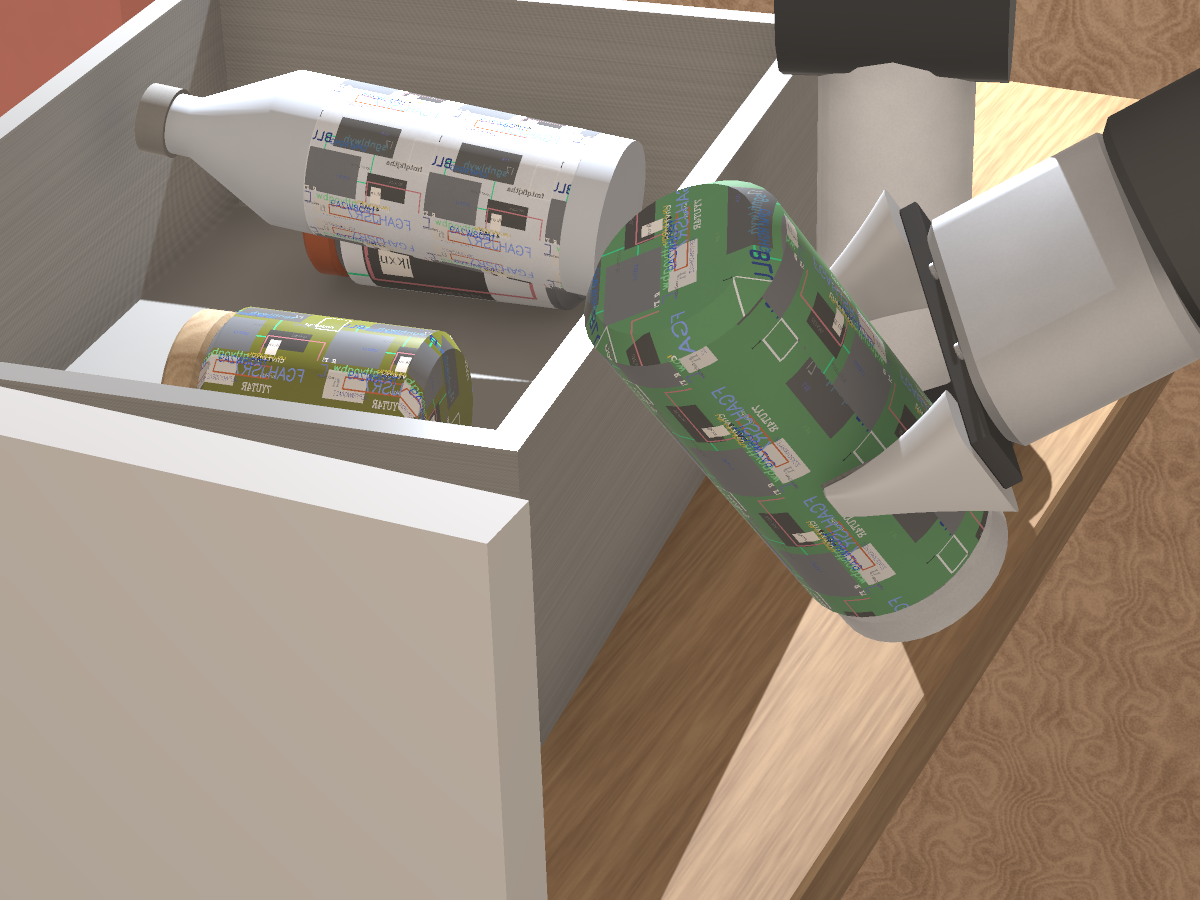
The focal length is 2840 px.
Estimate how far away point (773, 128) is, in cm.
115.8
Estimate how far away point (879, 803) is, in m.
0.956
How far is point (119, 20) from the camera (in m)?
2.448
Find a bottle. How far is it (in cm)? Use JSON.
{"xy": [409, 172], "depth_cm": 115.9}
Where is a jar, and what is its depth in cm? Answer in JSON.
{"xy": [783, 401], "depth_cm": 76.2}
